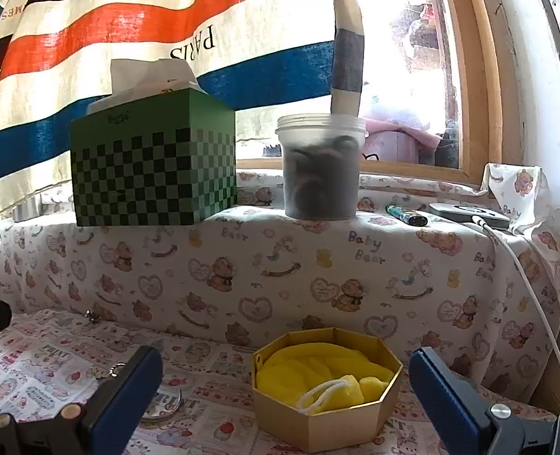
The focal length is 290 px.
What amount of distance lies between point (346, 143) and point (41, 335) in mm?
447

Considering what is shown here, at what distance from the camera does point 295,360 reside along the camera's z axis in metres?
0.250

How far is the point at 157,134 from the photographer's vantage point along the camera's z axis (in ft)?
0.835

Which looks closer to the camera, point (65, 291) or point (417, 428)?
point (417, 428)

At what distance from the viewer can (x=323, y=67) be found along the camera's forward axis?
0.918 ft

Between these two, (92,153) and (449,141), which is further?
(449,141)

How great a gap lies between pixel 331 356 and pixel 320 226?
12.2 centimetres

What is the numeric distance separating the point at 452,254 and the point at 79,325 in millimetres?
470

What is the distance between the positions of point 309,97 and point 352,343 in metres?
0.266

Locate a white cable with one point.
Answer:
[532, 290]

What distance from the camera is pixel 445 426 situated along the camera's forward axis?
0.063 metres

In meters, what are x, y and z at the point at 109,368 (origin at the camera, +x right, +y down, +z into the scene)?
(-0.184, 0.143, 0.243)

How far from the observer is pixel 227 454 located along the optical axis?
6.19 inches

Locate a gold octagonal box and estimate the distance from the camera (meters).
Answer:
[327, 394], 0.159 meters

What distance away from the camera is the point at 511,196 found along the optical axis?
283 millimetres

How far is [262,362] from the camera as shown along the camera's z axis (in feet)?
0.783

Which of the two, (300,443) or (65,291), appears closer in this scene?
(300,443)

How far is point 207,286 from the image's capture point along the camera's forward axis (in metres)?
0.302

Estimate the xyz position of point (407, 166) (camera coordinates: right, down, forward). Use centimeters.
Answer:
(18.6, -9.4, 39.3)
